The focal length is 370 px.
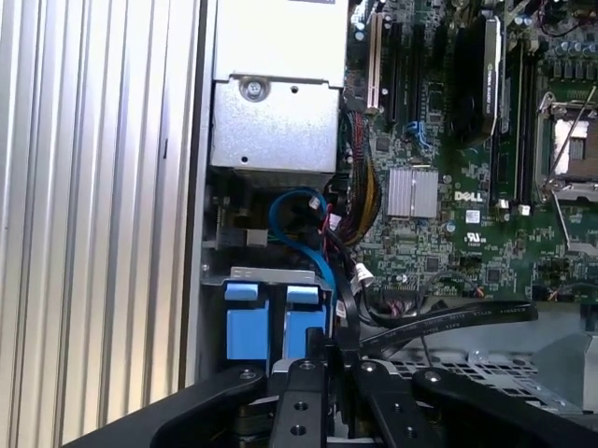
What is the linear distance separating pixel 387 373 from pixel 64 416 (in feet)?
1.162

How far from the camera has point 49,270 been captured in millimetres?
338

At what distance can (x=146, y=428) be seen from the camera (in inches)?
3.37

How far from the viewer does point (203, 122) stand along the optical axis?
177 millimetres

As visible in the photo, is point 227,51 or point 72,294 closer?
point 227,51

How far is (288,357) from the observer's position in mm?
191

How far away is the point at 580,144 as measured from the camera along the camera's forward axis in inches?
13.25

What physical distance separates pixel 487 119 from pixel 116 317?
1.156 feet

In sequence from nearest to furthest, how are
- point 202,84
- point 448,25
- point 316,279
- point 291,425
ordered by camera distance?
point 291,425 < point 202,84 < point 316,279 < point 448,25

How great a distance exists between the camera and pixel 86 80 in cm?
34.3

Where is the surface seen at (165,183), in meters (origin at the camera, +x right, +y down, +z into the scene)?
(-0.126, -0.042, 0.346)

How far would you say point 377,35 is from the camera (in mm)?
317

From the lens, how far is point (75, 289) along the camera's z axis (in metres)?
0.339

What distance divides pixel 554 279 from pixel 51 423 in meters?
0.481

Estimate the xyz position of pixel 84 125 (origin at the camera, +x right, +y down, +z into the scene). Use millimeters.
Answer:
(-201, -96, 342)

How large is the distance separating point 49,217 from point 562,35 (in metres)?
0.497

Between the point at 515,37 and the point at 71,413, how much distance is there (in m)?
0.525

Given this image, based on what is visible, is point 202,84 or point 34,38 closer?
point 202,84

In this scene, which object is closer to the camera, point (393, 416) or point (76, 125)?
point (393, 416)

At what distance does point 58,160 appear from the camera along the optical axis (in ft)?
1.117

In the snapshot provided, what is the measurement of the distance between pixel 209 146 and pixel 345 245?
116 millimetres

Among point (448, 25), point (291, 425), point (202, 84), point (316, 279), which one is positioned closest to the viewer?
point (291, 425)

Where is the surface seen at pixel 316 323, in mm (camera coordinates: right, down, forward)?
(9, 50, 192)
